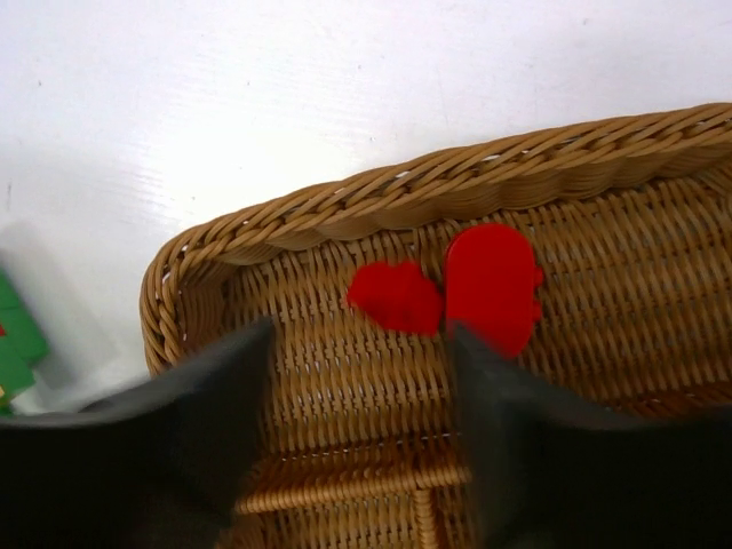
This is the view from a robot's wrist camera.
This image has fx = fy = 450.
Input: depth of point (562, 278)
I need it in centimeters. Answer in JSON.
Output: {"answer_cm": 22.7}
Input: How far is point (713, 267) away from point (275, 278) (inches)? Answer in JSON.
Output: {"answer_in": 8.7}
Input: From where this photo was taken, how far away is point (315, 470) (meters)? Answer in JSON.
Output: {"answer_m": 0.211}
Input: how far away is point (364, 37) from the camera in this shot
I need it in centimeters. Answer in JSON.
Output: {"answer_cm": 24.3}
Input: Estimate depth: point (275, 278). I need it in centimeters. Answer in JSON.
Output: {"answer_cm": 24.2}
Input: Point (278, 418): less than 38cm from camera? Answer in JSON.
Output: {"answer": true}
